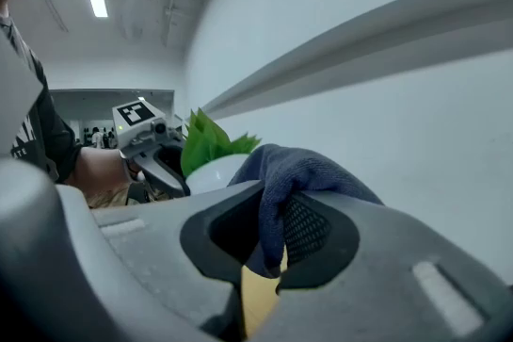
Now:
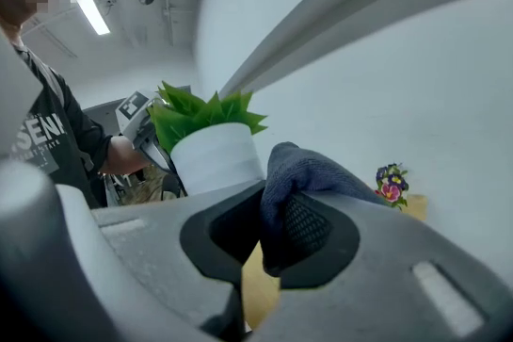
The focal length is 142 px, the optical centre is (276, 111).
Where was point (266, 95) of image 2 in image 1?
[256, 118]
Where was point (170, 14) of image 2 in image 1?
[171, 15]
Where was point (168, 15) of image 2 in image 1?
[168, 15]
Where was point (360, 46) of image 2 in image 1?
[357, 89]
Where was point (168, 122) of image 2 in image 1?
moved
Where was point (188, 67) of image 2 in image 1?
[176, 72]
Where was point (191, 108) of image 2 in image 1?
moved
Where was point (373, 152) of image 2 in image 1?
hidden
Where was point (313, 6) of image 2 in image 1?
[320, 44]
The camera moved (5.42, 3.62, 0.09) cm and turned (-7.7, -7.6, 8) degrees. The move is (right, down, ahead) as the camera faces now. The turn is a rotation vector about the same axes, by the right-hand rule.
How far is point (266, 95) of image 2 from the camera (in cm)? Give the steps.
In image 1: (256, 118)
Lens distortion: small
Corrected for the turn = (256, 118) rotated by (7.7, 7.6, -8) degrees = (275, 100)
Shift in x = 275 - 266 = 9 px, too small to triangulate
Estimated depth ≈ 101.0 cm
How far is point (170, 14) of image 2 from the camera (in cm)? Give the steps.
In image 1: (171, 15)
Lens distortion: too large to triangulate
Estimated depth ≈ 178.6 cm
